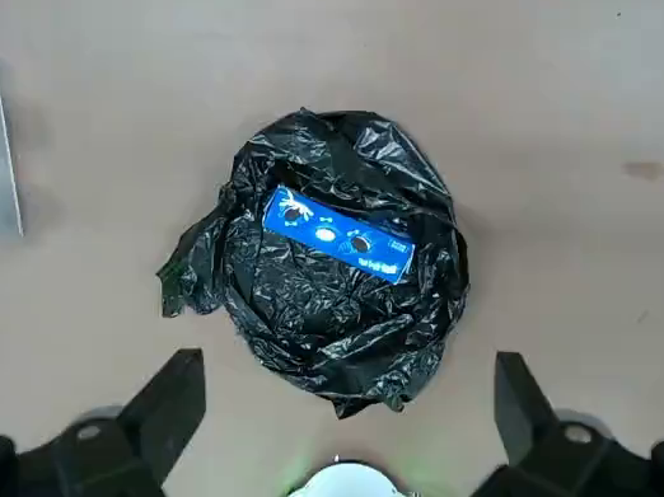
**Relative to the gripper, how far over to the left or right is the blue packet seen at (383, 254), in centimetres?**
Right: 0.7 cm.

**How far does the TCP still need to travel forward to reach the level of the blue packet, in centimetres?**
42.3 cm.

